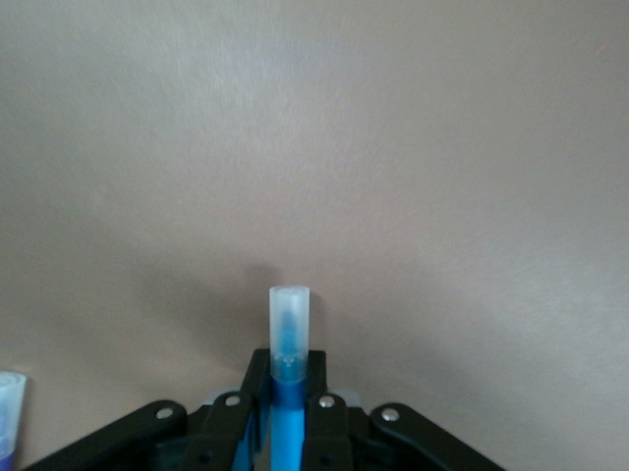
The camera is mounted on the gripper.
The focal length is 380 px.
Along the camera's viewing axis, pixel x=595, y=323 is one hundred seventy-three millimetres out.
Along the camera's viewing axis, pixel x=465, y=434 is one hundred seventy-seven millimetres out.
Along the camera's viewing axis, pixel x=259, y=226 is one hundred sixty-eight millimetres out.
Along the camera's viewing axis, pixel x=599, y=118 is one hundred sixty-five millimetres out.
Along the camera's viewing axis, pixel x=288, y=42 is one hundred sixty-two millimetres out.
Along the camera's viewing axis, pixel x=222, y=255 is one hundred sixty-nine millimetres out.
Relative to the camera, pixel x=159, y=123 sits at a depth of one hundred sixty-four millimetres.
